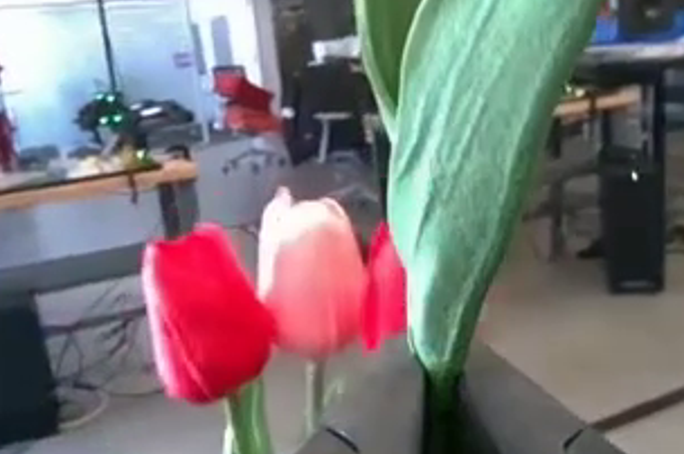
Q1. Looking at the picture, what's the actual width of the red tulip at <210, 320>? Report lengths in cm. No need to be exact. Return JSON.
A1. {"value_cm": 3}

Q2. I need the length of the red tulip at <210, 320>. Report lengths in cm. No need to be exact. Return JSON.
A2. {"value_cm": 4}

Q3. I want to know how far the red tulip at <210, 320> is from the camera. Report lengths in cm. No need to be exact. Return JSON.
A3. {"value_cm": 19}

